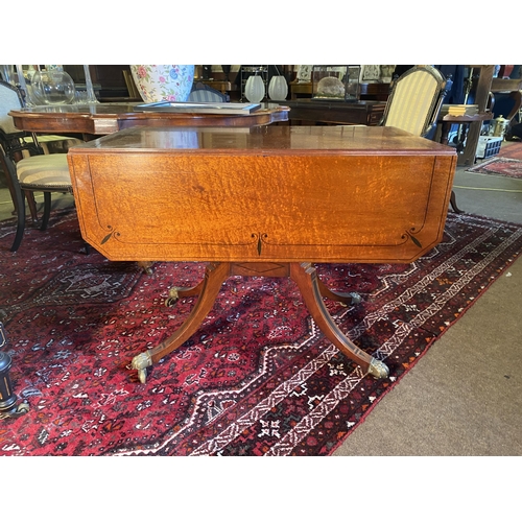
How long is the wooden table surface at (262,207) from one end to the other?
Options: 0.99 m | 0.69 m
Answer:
0.99 m
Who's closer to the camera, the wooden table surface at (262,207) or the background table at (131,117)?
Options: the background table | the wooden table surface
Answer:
the wooden table surface
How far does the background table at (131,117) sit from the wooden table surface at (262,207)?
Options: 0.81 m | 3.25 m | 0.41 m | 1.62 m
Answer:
0.81 m
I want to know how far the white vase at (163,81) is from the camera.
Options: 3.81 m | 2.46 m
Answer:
2.46 m
